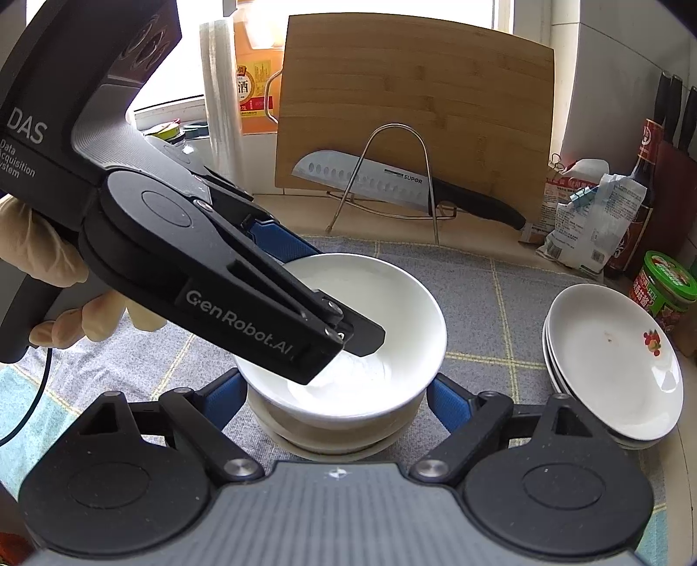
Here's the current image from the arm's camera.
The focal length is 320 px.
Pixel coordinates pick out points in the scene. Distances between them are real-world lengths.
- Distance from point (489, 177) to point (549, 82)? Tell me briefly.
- It comes to 16.6 cm.
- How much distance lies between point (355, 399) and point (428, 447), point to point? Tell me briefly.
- Close to 9.8 cm.
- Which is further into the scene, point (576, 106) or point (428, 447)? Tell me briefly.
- Point (576, 106) sits farther back.
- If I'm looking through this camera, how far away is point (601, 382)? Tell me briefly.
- Around 21.6 cm.
